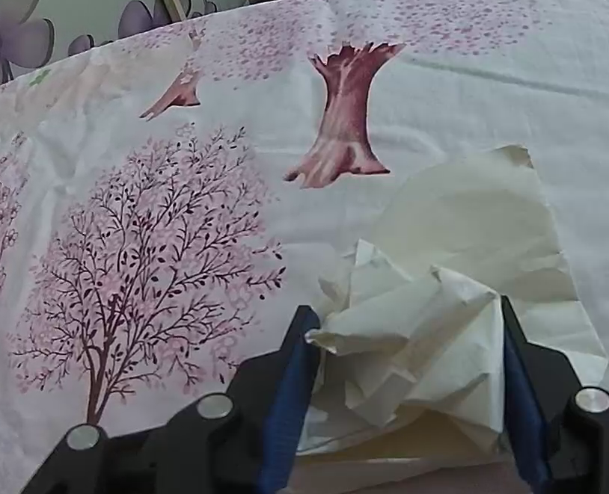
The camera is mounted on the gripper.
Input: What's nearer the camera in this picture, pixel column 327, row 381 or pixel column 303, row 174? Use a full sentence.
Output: Of pixel column 327, row 381 and pixel column 303, row 174, nearest the camera position is pixel column 327, row 381.
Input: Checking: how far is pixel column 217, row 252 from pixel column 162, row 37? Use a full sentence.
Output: The 3D distance between pixel column 217, row 252 and pixel column 162, row 37 comes to 213 mm.
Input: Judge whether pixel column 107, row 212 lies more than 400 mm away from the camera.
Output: No.
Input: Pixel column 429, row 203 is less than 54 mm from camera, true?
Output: No.
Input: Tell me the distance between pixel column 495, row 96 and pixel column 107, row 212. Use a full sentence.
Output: Between pixel column 495, row 96 and pixel column 107, row 212, the distance is 177 mm.
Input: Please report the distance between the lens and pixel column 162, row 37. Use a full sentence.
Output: The distance between the camera and pixel column 162, row 37 comes out to 297 mm.
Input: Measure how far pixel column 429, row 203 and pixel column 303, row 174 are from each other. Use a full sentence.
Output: The Euclidean distance from pixel column 429, row 203 to pixel column 303, row 174 measures 63 mm.
